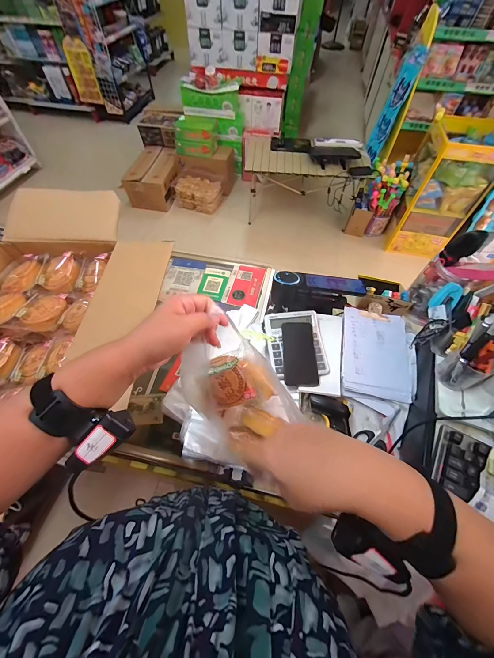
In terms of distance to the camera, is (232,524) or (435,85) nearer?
(232,524)

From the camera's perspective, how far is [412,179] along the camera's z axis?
1874 mm

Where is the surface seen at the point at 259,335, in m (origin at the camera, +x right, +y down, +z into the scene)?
(0.031, 0.017, 0.677)

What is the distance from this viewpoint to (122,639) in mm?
168

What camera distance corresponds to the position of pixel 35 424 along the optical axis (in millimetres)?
252

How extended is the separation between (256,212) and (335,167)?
2.261 feet

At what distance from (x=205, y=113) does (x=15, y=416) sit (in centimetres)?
283.5

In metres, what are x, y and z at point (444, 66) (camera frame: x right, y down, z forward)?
(1.198, -1.591, 1.614)

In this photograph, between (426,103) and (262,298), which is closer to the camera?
(262,298)

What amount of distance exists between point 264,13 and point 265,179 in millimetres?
1038

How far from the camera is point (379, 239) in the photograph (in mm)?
2194

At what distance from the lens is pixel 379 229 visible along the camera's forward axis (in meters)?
2.161

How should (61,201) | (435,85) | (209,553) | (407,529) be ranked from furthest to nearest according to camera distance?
(435,85)
(61,201)
(209,553)
(407,529)

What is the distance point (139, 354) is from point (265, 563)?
0.761 ft

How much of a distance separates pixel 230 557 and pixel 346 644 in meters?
0.105

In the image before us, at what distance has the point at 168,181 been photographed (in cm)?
233.7

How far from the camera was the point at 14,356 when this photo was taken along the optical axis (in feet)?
1.898

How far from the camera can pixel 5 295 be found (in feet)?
1.927

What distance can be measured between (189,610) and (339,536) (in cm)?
14.2

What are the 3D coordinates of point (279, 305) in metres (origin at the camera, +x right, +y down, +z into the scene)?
(0.091, -0.065, 0.736)

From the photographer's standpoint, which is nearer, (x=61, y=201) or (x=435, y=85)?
(x=61, y=201)

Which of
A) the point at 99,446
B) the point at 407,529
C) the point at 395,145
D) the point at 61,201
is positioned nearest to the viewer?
the point at 407,529

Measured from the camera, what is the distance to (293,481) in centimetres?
25.6
